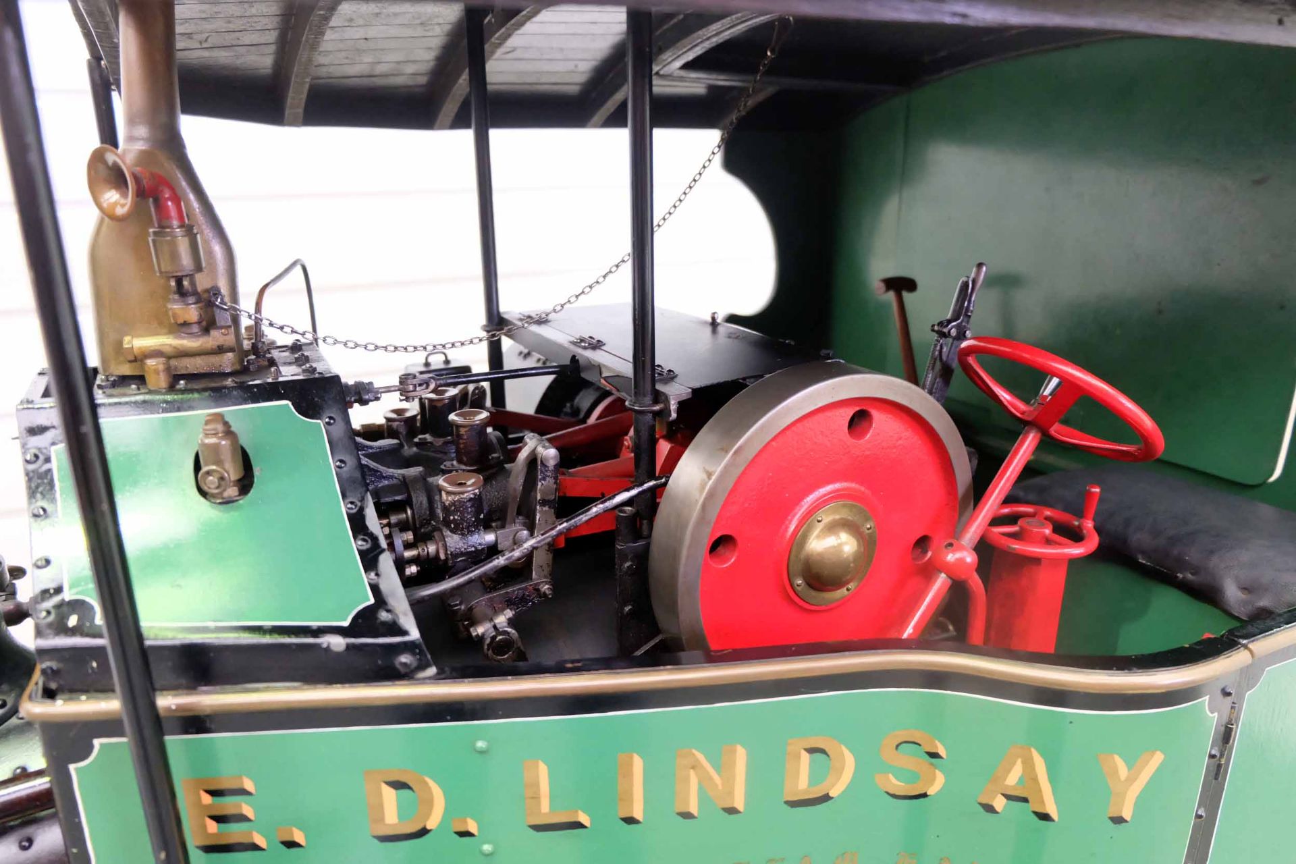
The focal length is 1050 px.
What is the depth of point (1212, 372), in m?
2.565
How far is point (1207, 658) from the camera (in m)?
1.817
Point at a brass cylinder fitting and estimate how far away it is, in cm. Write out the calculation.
Location: (178, 343)
Opposite edges: (122, 349), (233, 339)
Apparent size = √((233 - 122)² + (349 - 339)²) = 111 px
Real size ≈ 18.0 cm
Depth = focal length × real size / apparent size = 1050 × 18.0 / 111 = 170.3 cm
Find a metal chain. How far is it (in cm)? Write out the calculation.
Location: (570, 300)
Opposite edges: (302, 338), (792, 23)
Apparent size = √((792 - 302)² + (338 - 23)²) = 583 px
Real size ≈ 126.6 cm
Depth = focal length × real size / apparent size = 1050 × 126.6 / 583 = 228.0 cm
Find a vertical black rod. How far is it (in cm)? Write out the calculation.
Location: (642, 248)
Opposite edges: (634, 11), (646, 531)
Apparent size = √((646 - 634)² + (531 - 11)²) = 520 px
Real size ≈ 91.1 cm
Depth = focal length × real size / apparent size = 1050 × 91.1 / 520 = 184.0 cm
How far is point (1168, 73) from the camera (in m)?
2.638
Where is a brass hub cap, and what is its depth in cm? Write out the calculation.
Location: (832, 553)
Opposite edges: (804, 599), (859, 505)
Apparent size = √((859 - 804)² + (599 - 505)²) = 109 px
Real size ≈ 21.0 cm
Depth = focal length × real size / apparent size = 1050 × 21.0 / 109 = 202.3 cm
